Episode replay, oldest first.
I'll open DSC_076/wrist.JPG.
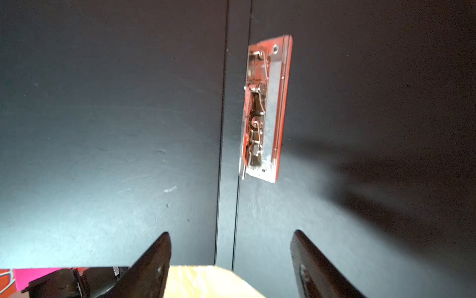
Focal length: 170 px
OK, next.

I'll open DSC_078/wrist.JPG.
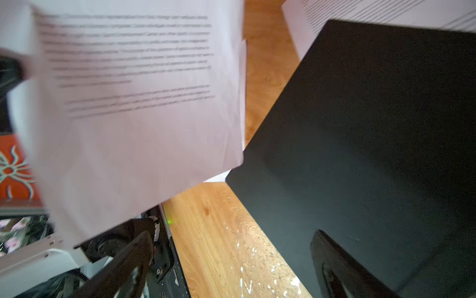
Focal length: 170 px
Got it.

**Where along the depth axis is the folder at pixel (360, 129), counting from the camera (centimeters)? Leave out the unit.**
20.5

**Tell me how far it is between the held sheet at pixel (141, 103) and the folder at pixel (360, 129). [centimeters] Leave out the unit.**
24.5

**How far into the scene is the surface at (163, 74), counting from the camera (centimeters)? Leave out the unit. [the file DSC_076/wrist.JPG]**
13.8

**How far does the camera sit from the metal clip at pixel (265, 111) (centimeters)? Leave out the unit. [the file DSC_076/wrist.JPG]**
12.9

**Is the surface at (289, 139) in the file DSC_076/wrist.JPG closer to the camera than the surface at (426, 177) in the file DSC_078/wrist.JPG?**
yep

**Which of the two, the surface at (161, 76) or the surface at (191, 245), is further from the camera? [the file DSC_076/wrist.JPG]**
surface at (191, 245)

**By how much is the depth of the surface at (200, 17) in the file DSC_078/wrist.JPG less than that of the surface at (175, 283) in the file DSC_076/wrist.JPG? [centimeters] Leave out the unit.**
10.5

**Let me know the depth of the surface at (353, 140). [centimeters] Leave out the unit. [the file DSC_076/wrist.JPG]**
9.9

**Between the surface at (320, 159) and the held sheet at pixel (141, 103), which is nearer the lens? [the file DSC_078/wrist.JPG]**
held sheet at pixel (141, 103)

